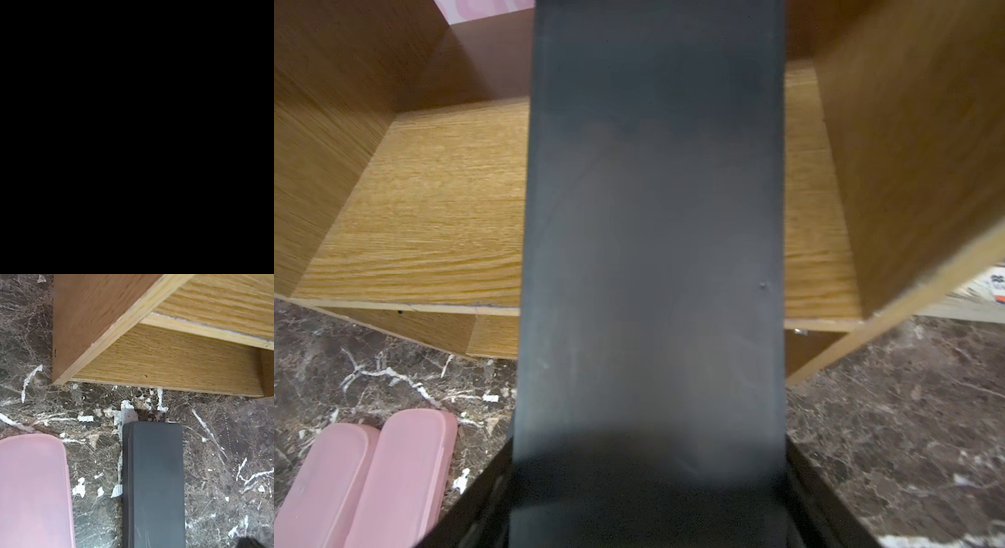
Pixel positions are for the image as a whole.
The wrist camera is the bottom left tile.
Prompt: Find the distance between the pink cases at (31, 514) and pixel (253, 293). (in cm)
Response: about 23.7 cm

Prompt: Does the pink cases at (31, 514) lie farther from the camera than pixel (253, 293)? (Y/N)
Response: Y

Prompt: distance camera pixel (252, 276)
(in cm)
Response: about 16.9 cm

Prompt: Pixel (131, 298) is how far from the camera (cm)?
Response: about 12.0 cm

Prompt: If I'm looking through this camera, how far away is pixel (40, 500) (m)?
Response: about 0.233 m

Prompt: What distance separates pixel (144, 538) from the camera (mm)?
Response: about 278 mm

